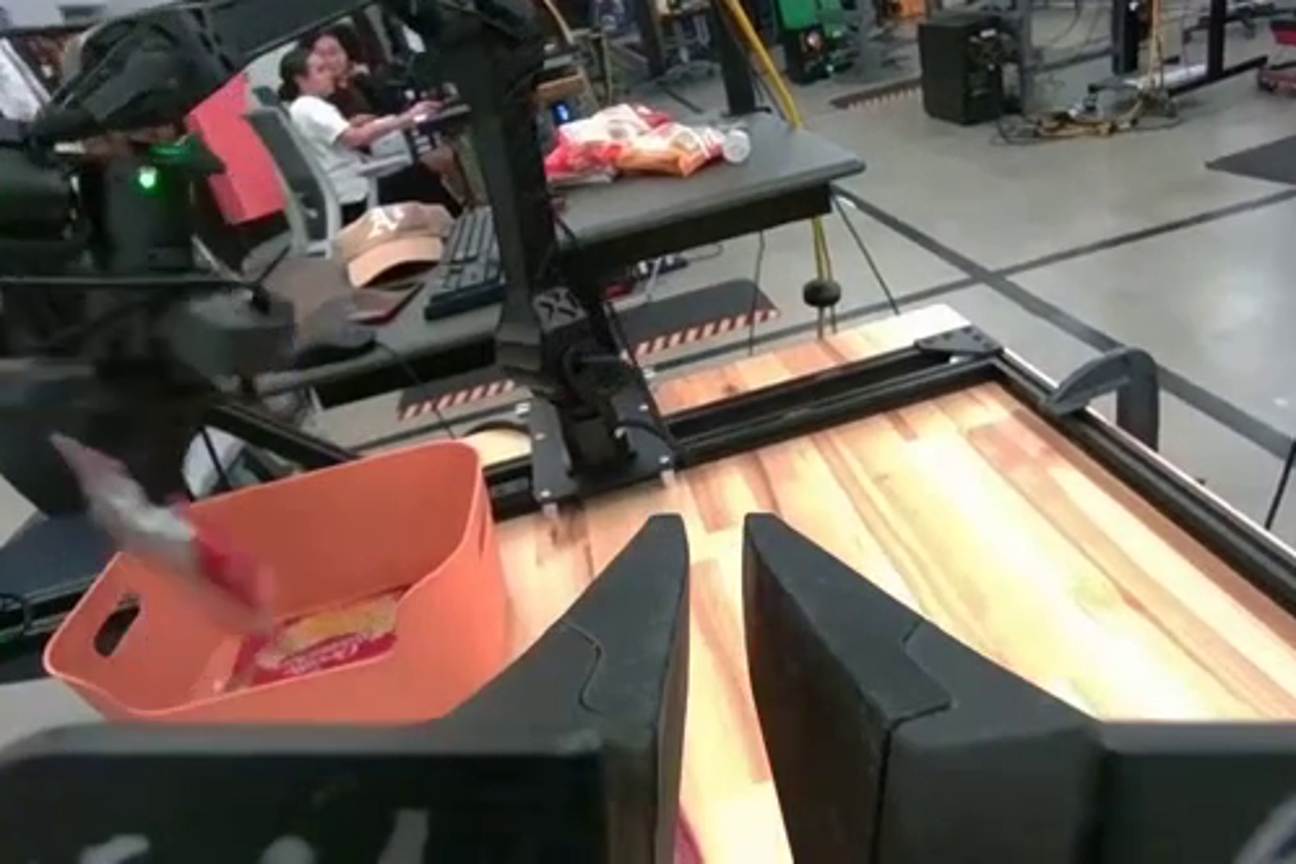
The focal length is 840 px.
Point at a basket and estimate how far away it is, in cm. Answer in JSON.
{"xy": [368, 526], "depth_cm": 67.6}
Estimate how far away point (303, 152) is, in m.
3.410
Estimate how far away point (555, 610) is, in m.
0.633
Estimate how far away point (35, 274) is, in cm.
44.3
